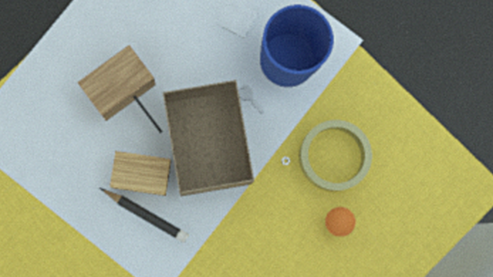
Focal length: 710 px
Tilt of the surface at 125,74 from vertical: 90°
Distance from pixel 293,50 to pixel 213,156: 7.2 inches
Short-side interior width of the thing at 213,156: 3.7 inches
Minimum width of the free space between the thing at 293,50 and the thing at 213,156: 1.7 inches
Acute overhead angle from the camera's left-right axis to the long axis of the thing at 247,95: 50°
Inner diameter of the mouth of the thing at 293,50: 3.2 inches
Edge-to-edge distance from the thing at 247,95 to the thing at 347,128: 2.5 inches
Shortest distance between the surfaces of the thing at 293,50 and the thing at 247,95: 1.1 inches
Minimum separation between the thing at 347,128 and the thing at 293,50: 2.4 inches
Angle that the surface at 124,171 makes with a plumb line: 90°
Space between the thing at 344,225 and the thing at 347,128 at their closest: 0.9 inches
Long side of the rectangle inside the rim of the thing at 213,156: 5.1 inches
